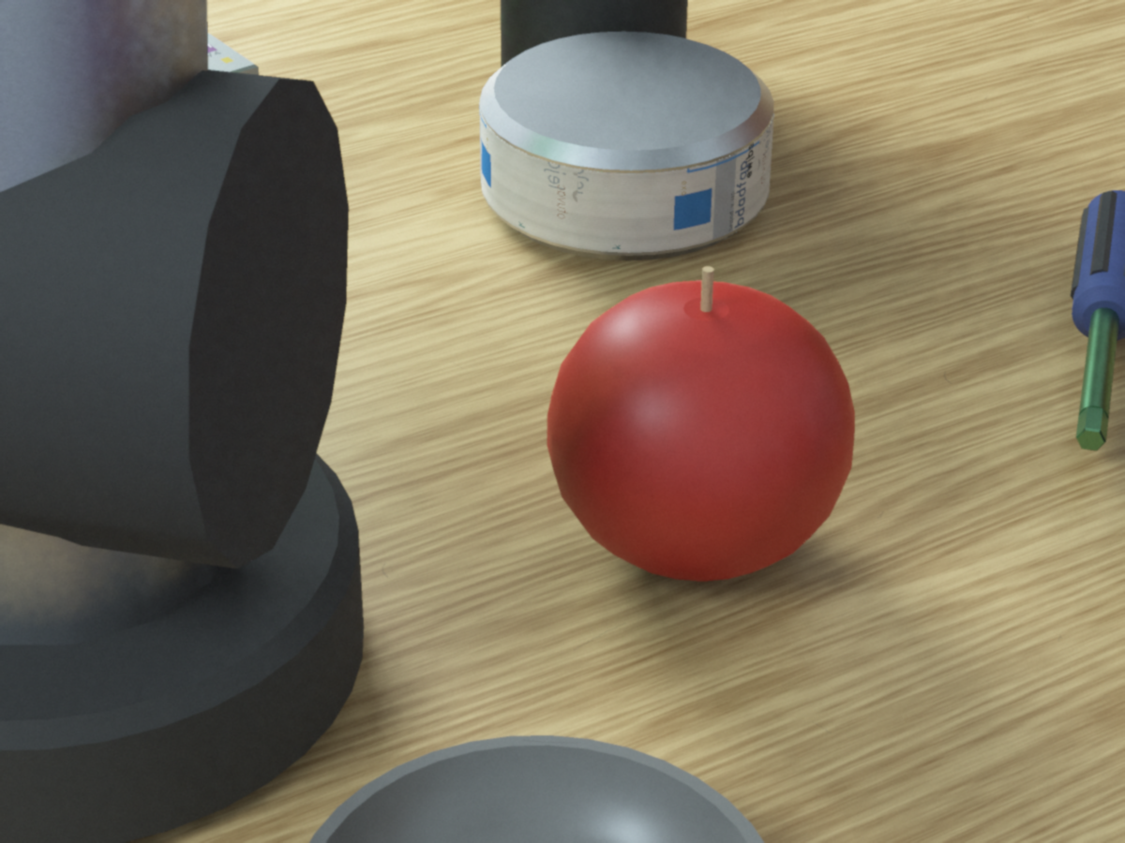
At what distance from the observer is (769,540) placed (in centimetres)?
51.5

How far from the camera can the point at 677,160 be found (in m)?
0.644

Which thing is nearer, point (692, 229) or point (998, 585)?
point (998, 585)

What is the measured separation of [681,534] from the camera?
0.510 metres

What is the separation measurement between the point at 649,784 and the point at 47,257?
155 mm

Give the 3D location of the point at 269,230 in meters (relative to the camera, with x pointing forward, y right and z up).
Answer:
(0.442, -0.055, 0.036)

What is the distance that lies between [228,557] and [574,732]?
95mm

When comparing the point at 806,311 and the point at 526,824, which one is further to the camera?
the point at 806,311

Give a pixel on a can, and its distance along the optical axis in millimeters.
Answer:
(625, 145), 646 millimeters

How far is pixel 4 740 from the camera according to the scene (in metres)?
0.448

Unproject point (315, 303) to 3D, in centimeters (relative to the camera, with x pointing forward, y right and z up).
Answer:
(47.8, -5.0, 2.4)

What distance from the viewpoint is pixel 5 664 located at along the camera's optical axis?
1.516 ft

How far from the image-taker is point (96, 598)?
18.26 inches

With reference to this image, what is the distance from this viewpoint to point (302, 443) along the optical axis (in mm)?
481

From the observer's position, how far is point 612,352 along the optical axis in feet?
1.686

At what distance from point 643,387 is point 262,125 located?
0.115 metres

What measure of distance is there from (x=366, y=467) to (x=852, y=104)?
0.805ft
